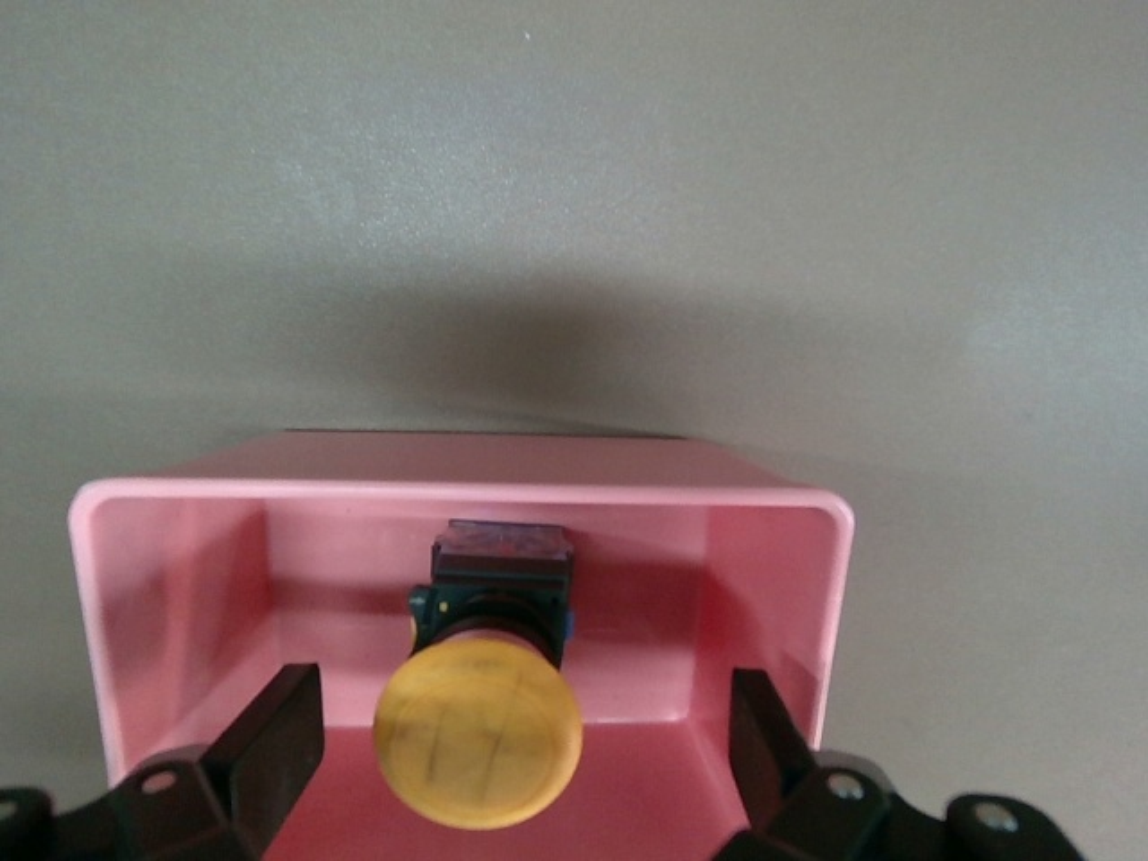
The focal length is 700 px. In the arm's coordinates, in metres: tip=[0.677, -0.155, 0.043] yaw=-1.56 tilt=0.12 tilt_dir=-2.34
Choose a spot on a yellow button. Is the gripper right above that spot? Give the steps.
Yellow button: at (476, 718)
Where the gripper would land: (532, 685)
Offset right in the image: about -0.011 m
Offset up in the image: about 0.017 m (measured in the arm's xy plane; from this camera angle, the point appears below the landing spot)
Image right, in the arm's axes = (cos(yaw), sin(yaw)) = (cos(-1.56), sin(-1.56)) = (0.011, -1.000)
Image up, in the arm's axes = (-sin(yaw), cos(yaw)) = (1.000, 0.011)
Move = offset right * image right + offset up * image up = -0.011 * (0.011, -1.000) + 0.017 * (1.000, 0.011) = (0.017, 0.011) m
Target = tip + move = (0.677, -0.155) + (0.017, 0.011) = (0.694, -0.144) m
Length of the move = sqrt(0.017^2 + 0.011^2) = 0.02025 m
Lined up (within 0.02 m)? 0.02025 >= 0.02, so no
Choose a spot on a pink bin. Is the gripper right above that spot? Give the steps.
Pink bin: at (264, 555)
Where the gripper would land: (532, 685)
Offset right in the image: about -0.073 m
Offset up in the image: about 0.021 m
Image right, in the arm's axes = (cos(yaw), sin(yaw)) = (cos(-1.56), sin(-1.56)) = (0.011, -1.000)
Image up, in the arm's axes = (-sin(yaw), cos(yaw)) = (1.000, 0.011)
Move = offset right * image right + offset up * image up = -0.073 * (0.011, -1.000) + 0.021 * (1.000, 0.011) = (0.020, 0.073) m
Target = tip + move = (0.677, -0.155) + (0.020, 0.073) = (0.697, -0.082) m
Length of the move = sqrt(0.020^2 + 0.073^2) = 0.076 m
Lined up (within 0.02 m)? 0.076 >= 0.02, so no
